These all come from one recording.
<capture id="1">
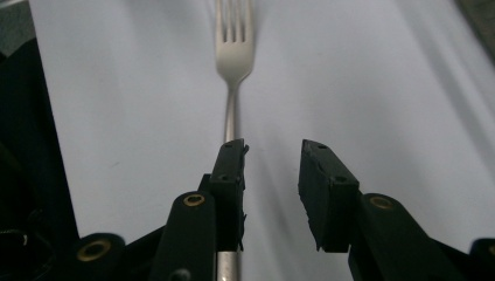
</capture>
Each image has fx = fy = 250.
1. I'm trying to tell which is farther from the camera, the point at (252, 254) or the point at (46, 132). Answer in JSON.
{"result": "point at (46, 132)"}
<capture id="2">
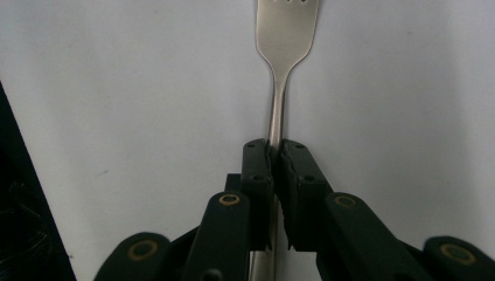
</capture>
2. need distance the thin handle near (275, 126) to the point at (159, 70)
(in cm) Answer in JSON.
{"result_cm": 5.5}
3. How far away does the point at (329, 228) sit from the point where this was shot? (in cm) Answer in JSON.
{"result_cm": 6.2}
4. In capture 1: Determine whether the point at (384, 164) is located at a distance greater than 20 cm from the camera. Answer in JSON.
{"result": false}
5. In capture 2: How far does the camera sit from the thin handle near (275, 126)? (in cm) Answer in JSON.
{"result_cm": 10.4}
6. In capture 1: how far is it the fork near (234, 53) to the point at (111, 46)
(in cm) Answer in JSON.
{"result_cm": 8.2}
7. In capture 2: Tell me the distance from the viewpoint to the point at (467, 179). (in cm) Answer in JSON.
{"result_cm": 10.8}
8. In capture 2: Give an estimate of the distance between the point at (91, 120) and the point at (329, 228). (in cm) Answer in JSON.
{"result_cm": 10.7}
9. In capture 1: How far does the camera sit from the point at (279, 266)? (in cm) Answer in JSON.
{"result_cm": 13.7}
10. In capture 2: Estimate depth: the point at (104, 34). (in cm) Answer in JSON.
{"result_cm": 10.8}
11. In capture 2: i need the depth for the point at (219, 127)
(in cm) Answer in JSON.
{"result_cm": 11.0}
